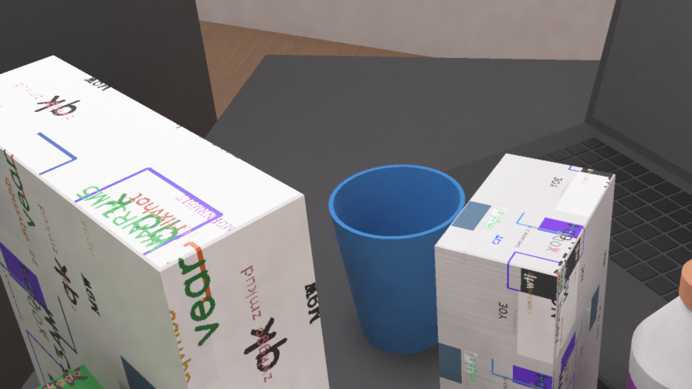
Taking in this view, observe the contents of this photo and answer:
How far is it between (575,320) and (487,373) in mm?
55

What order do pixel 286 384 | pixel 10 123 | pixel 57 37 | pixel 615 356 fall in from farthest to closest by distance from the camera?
1. pixel 57 37
2. pixel 615 356
3. pixel 10 123
4. pixel 286 384

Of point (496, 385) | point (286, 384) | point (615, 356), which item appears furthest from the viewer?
point (615, 356)

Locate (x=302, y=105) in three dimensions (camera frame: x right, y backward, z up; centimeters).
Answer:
(-4.7, -98.1, 9.7)

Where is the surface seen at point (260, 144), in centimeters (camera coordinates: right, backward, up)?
(-8.6, -91.4, 5.0)

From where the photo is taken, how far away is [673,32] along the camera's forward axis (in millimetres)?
764

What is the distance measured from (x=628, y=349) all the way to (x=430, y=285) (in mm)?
140

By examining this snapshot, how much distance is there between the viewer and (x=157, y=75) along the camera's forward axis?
1014 mm

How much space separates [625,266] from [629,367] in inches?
8.59

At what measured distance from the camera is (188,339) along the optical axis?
28.6 centimetres

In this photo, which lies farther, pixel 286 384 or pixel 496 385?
pixel 496 385

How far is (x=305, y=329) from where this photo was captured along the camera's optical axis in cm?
32.3

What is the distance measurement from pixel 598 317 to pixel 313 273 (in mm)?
278

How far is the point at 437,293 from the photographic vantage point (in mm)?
470

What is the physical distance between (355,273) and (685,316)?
0.230 metres

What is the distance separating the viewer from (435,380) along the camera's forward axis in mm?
611

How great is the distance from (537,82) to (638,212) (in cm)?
28.2

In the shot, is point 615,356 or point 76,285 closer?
point 76,285

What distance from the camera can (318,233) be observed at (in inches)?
30.37

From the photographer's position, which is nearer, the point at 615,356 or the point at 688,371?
the point at 688,371

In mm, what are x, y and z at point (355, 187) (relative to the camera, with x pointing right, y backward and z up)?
(7, -637, 5)

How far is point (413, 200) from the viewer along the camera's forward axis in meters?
0.649

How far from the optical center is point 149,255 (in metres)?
0.275
